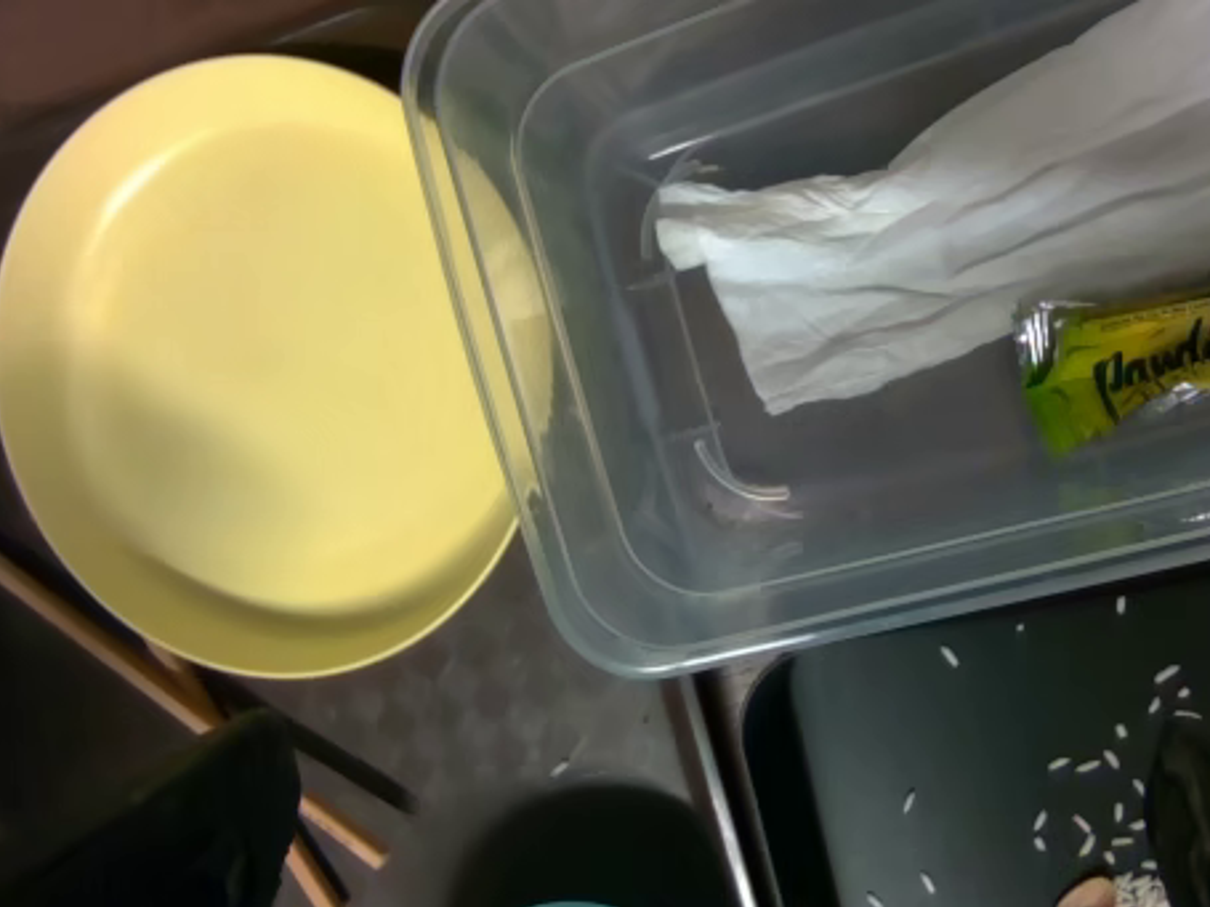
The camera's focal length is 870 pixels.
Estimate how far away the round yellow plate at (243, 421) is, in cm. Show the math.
Physical span ~ 18.5 cm
Edges: (148, 82), (313, 674)
Span in pixels = sqrt((313 - 148)**2 + (674 - 82)**2) = 615 px
Depth = focal length * physical span / span in pixels = 870 * 18.5 / 615 = 26.2 cm
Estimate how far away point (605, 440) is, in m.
0.234
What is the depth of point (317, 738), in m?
0.289
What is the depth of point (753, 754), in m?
0.265
